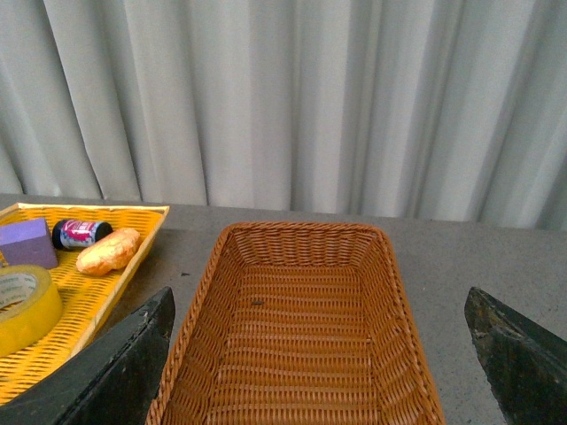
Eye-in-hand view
Operator: Is the surface at (97,132) more distant from the camera than 150 cm?
[1] Yes
[2] No
Robot: 2
Operator: How far apart are the surface at (536,299) and the tape at (22,308) in real space, point to point?
[1] 66.4 cm
[2] 593.3 cm
[3] 137.7 cm
[4] 285.9 cm
Robot: 1
Operator: The surface at (254,357) and the surface at (308,265): distance?
[1] 17.8 cm
[2] 4.1 cm
[3] 2.0 cm
[4] 8.5 cm
Robot: 1
